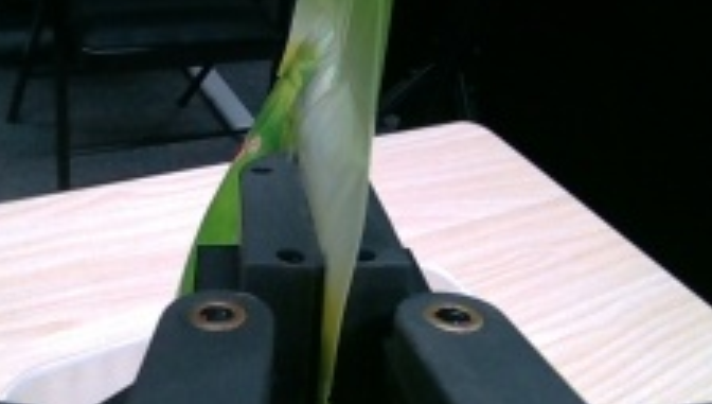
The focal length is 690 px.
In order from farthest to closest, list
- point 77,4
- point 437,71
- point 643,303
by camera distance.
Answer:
point 437,71, point 77,4, point 643,303

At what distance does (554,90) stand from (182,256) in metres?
1.001

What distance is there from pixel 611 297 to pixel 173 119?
1.287 metres

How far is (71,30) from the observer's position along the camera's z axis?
3.516 feet

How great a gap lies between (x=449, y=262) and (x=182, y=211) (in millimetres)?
199

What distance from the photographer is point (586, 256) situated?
1.907 feet

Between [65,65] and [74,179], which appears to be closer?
[65,65]

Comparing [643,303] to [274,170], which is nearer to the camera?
[274,170]

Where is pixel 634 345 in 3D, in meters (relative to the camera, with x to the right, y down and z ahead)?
(0.190, 0.100, 0.514)

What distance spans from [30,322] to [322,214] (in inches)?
13.27

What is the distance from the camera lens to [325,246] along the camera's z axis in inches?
3.47

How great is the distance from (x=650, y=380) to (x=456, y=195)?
0.197 metres

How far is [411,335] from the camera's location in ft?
0.245

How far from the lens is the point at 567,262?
56.6cm

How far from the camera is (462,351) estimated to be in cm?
7.2

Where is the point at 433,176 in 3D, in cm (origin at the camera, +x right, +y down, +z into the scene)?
(6.4, -2.2, 60.9)

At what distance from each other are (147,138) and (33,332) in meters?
1.237

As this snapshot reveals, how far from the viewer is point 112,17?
43.09 inches

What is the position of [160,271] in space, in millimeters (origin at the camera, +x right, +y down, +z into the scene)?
(-126, 45, 430)

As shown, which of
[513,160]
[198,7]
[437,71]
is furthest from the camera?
[437,71]

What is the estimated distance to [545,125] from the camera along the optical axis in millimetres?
1326

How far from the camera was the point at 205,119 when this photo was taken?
1.676m

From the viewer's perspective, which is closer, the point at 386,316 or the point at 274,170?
the point at 386,316
